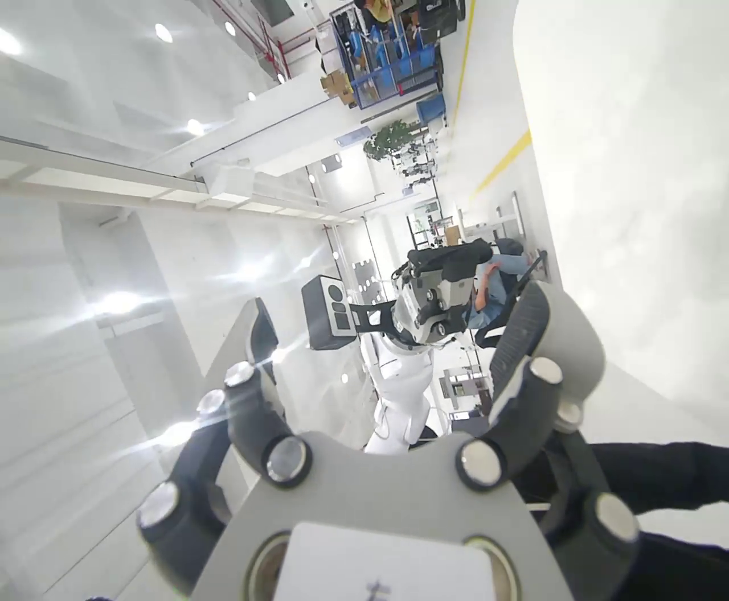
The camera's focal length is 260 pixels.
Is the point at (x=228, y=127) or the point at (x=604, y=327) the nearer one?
The point at (x=604, y=327)
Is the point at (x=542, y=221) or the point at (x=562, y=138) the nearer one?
The point at (x=562, y=138)
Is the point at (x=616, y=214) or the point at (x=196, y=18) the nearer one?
The point at (x=616, y=214)
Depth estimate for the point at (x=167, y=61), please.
14.7 ft
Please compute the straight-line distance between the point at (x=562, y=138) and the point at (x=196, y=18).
25.5 ft
